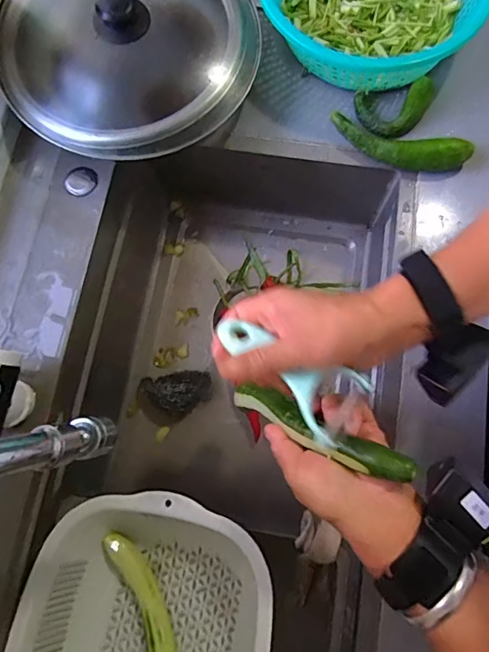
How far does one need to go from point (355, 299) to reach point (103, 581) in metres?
0.502

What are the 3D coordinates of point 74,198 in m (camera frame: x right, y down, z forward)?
(-0.203, -0.161, 0.593)

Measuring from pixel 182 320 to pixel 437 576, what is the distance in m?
0.508

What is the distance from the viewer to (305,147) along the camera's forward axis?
55.9 centimetres

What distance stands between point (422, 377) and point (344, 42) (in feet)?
1.443

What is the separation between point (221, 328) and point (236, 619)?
0.385m

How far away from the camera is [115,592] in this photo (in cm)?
63.4

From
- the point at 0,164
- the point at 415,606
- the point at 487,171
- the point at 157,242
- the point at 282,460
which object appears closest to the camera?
the point at 415,606

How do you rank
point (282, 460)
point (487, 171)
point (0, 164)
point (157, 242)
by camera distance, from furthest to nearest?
1. point (157, 242)
2. point (0, 164)
3. point (487, 171)
4. point (282, 460)

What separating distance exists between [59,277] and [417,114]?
19.05 inches

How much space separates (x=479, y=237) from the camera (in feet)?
1.084

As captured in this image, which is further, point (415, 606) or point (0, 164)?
point (0, 164)

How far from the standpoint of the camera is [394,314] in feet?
1.057

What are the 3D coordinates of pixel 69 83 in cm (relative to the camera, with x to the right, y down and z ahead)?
(-22.6, -32.5, 62.1)

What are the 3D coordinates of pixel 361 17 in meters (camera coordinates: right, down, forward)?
(0.150, -0.398, 0.541)

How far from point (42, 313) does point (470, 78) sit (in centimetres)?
58.3

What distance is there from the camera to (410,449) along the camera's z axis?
0.517 m

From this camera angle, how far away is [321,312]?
33.2 centimetres

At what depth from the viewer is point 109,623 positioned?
62.1cm

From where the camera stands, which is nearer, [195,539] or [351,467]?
[351,467]

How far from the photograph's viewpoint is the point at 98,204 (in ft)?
1.920

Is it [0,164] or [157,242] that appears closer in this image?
[0,164]

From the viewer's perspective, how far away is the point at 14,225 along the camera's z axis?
61.4 cm
